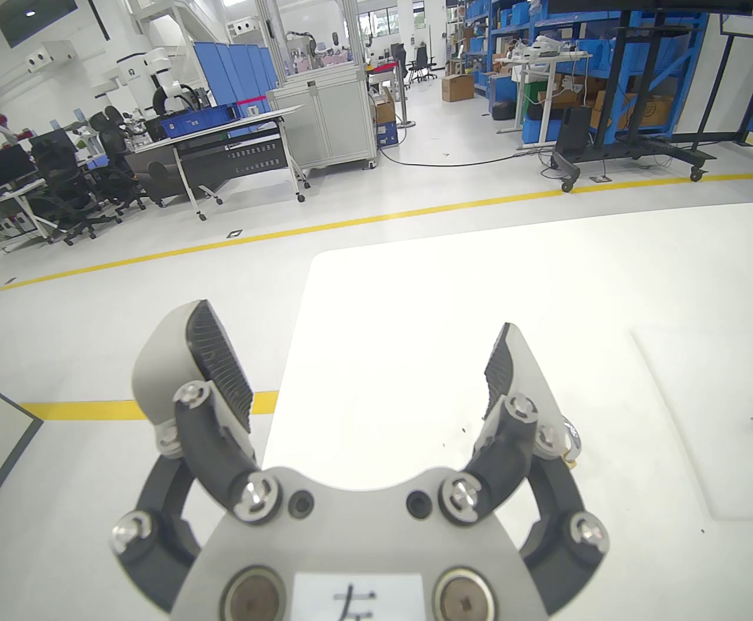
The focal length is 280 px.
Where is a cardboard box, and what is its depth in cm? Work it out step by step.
Location: (456, 87)
Edges: (442, 88), (473, 87)
Size in pixels = sqrt((473 - 442)**2 + (88 - 87)**2) = 31 px
Physical size ~ 53.5 cm
Depth = focal length * physical size / size in pixels = 280 * 53.5 / 31 = 483.2 cm
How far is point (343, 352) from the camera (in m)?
0.36
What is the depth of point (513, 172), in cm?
222.3
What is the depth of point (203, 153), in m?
2.46
